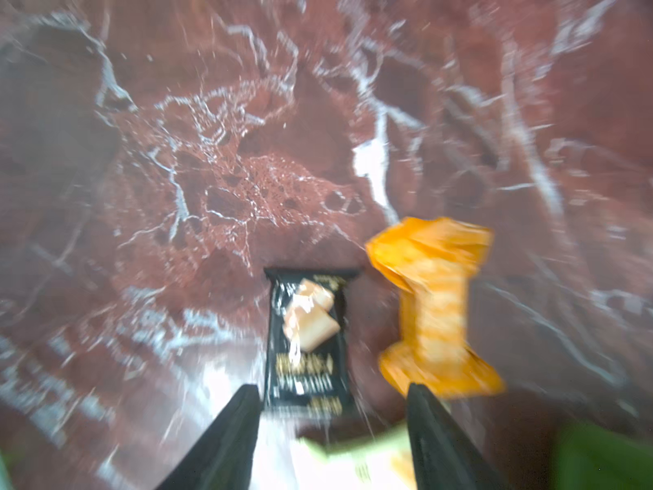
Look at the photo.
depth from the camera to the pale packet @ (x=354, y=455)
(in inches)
~5.4in

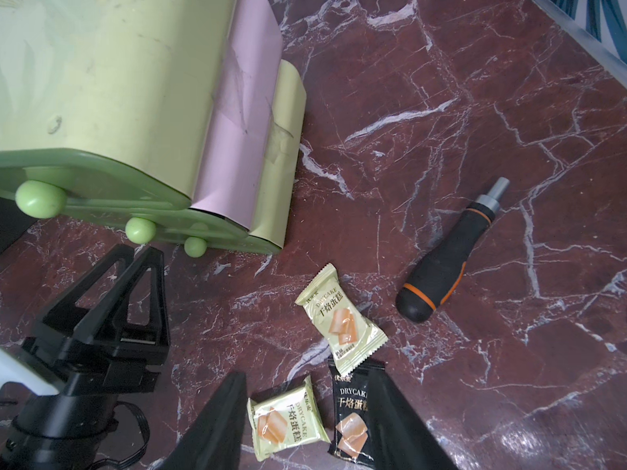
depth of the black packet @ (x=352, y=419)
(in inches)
~9.7in

